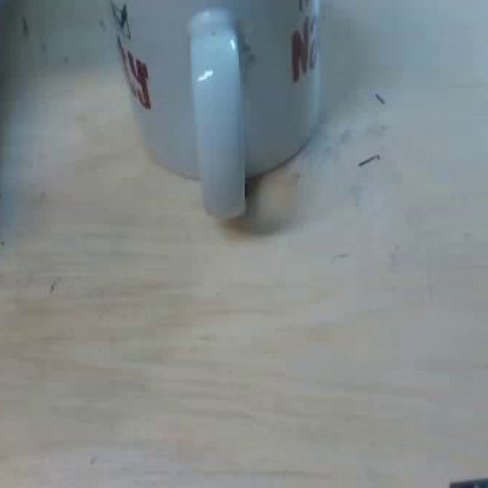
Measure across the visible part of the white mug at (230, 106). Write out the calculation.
Real size ≈ 7.7 cm
Edges: (134, 106), (320, 106)
Size in the image = 320 − 134 = 186 px
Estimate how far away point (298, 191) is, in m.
0.37
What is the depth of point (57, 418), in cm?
32.4
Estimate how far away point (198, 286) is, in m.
0.35
